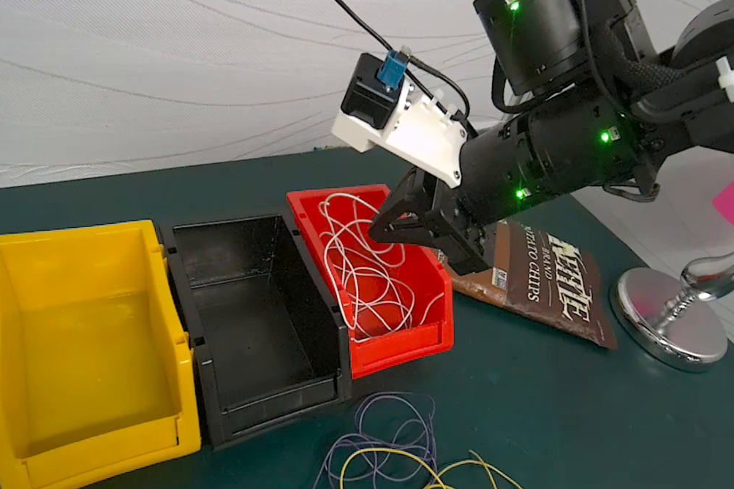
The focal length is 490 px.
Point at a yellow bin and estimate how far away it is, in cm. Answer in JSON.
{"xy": [86, 347], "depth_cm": 41.2}
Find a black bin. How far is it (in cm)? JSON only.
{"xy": [256, 304], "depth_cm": 48.7}
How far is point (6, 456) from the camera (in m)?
0.296
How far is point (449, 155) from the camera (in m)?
0.320
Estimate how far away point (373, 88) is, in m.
0.281
